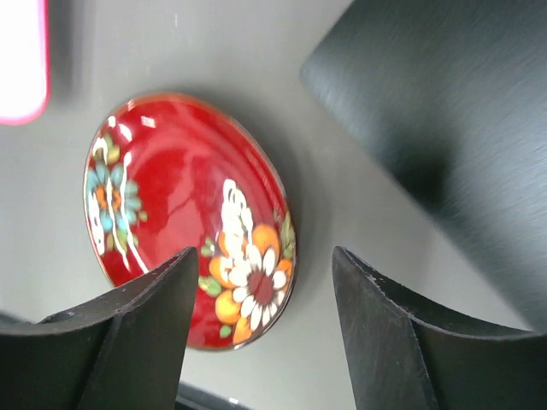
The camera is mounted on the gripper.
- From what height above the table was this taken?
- 6.5 inches.
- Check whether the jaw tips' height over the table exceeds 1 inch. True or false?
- True.
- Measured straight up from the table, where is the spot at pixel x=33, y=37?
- 1.1 inches.
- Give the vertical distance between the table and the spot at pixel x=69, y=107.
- 0.0 inches.
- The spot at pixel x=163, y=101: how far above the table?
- 0.8 inches.
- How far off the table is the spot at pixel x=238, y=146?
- 0.7 inches.
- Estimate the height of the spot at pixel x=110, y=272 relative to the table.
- 0.7 inches.
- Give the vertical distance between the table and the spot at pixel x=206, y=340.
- 0.7 inches.
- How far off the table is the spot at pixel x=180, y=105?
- 0.8 inches.
